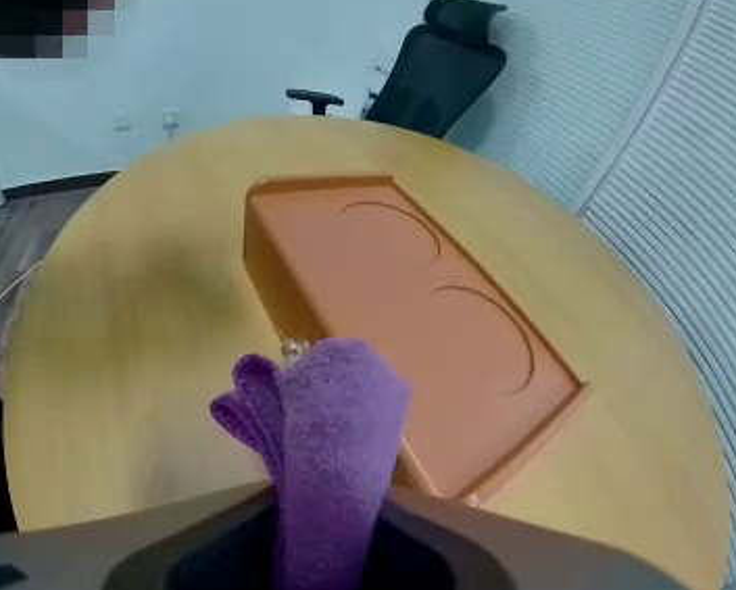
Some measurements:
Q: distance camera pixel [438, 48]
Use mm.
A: 1080 mm
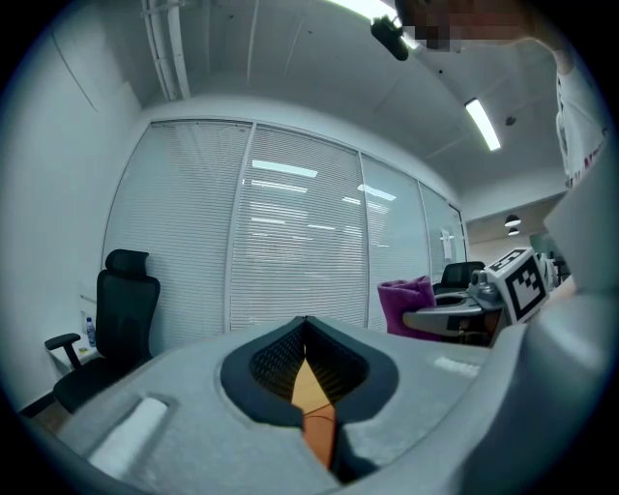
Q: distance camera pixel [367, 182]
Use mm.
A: 1447 mm
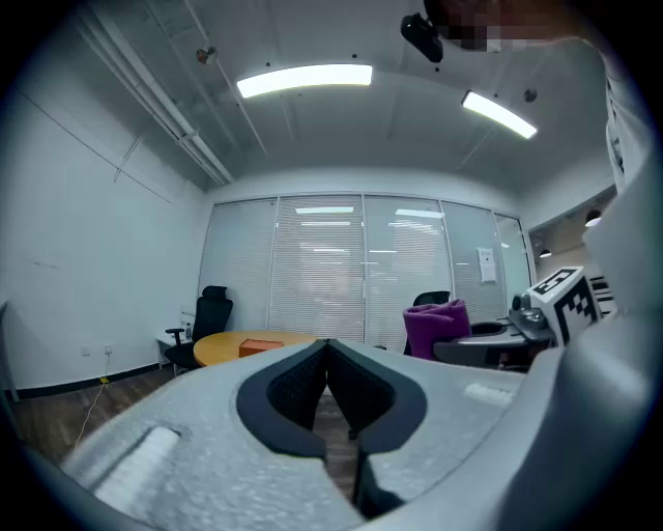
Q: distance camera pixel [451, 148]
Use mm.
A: 2171 mm
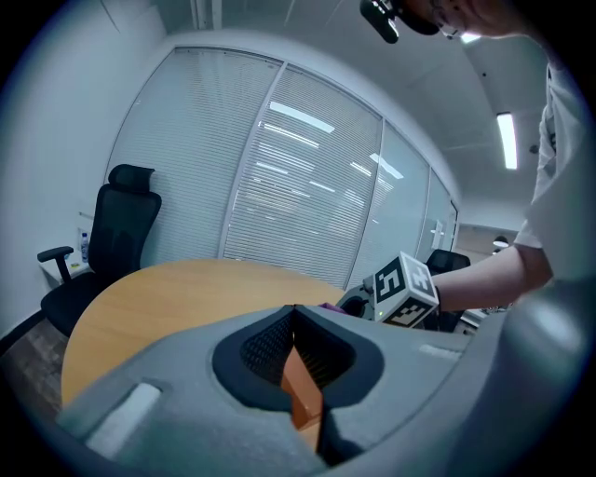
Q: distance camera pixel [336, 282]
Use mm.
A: 1248 mm
